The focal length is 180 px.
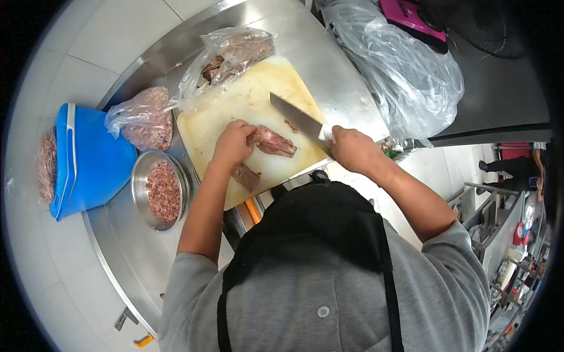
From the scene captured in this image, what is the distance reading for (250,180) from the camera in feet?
1.531

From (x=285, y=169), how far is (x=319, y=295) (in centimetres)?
34.2

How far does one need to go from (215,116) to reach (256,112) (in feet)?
0.397

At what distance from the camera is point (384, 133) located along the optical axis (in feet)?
1.522

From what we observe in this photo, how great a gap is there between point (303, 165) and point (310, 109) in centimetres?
14.9

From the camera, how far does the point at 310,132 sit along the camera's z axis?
1.417 feet

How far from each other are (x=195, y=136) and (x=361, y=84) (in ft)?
1.703

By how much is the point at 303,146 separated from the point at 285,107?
4.34 inches

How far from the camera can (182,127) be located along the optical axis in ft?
1.566

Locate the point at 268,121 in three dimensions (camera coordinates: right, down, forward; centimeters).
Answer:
(-3.7, -16.3, 45.9)

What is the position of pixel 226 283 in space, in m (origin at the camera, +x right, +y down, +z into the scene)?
(-0.075, 0.135, 0.206)

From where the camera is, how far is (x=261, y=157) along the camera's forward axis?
0.470 meters

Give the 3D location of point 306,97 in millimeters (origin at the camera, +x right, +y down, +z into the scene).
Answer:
(64, -229, 440)

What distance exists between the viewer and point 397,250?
18.2 centimetres

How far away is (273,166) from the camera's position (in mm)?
468

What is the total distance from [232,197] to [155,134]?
343 mm

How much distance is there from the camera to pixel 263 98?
0.452 m

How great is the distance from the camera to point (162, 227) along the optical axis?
468 mm
